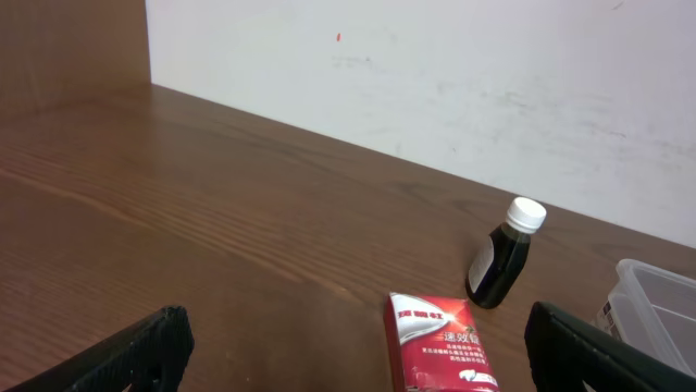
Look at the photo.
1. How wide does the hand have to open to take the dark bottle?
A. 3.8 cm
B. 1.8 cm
A.
